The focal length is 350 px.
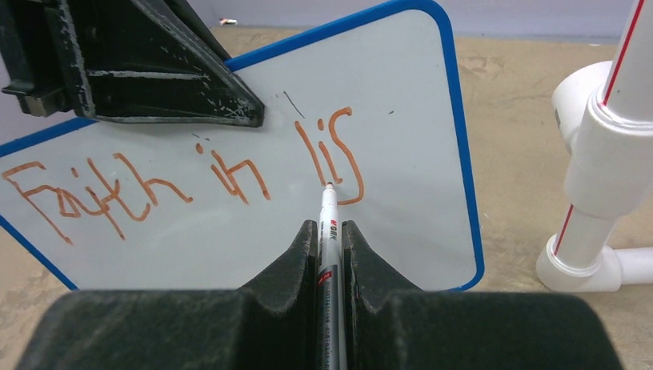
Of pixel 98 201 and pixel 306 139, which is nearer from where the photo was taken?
pixel 306 139

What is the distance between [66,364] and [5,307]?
1.885 ft

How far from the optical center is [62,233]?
24.9 cm

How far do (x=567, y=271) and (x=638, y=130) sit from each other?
5.36 inches

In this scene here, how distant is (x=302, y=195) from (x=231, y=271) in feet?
0.296

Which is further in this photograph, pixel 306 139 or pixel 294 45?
pixel 306 139

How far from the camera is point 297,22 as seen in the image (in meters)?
0.685

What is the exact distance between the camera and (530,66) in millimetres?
415

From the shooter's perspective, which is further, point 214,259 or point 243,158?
point 214,259

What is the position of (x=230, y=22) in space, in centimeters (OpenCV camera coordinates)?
(-21.1, -36.0, 77.7)

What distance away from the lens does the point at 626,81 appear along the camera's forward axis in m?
0.119

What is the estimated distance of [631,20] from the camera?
0.109m

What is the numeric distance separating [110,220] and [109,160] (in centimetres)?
4.8

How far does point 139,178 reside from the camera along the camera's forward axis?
22.7 centimetres

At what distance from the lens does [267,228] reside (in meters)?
0.244

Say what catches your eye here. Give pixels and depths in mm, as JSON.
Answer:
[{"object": "marker", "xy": [328, 213], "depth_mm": 165}]

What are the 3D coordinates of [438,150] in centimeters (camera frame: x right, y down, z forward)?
(6.5, -2.0, 20.1)

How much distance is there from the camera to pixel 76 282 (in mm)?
271
